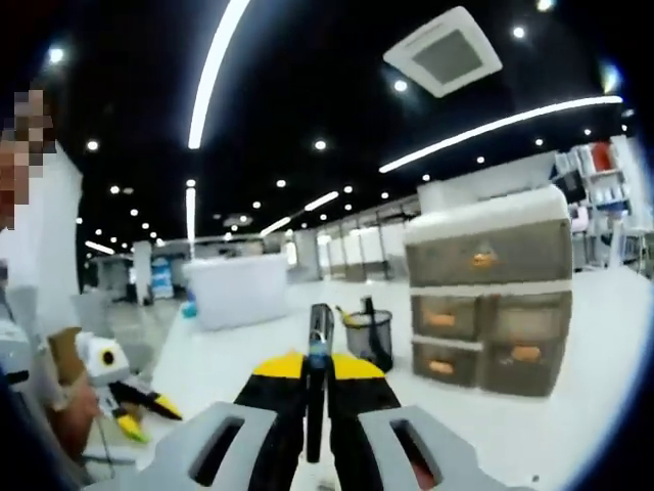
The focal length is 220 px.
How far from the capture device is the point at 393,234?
570.1 cm

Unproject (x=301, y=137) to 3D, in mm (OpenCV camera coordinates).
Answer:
(-289, -1725, 2897)

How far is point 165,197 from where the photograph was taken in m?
3.669

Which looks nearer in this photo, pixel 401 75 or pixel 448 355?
pixel 448 355

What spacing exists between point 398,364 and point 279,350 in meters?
0.284

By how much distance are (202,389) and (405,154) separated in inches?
170.07

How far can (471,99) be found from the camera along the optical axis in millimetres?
1851

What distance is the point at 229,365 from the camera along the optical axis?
1.307 feet

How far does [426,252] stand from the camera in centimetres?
25.5

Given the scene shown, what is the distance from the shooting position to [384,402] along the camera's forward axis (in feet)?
0.209

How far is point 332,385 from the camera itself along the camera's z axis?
3.26 inches

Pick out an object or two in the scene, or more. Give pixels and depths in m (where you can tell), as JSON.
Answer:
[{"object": "black mesh pen cup", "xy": [370, 339]}, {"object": "slim dark pen", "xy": [318, 343], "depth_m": 0.114}]

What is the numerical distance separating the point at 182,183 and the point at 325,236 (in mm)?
3813

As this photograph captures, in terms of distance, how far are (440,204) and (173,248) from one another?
7.596 metres

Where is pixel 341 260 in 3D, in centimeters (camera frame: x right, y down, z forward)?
(54.8, 19.0, 580.1)

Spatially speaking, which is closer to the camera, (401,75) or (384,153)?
(401,75)

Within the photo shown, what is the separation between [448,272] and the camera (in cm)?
23.1

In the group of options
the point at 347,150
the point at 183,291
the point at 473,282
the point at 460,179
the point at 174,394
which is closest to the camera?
the point at 473,282
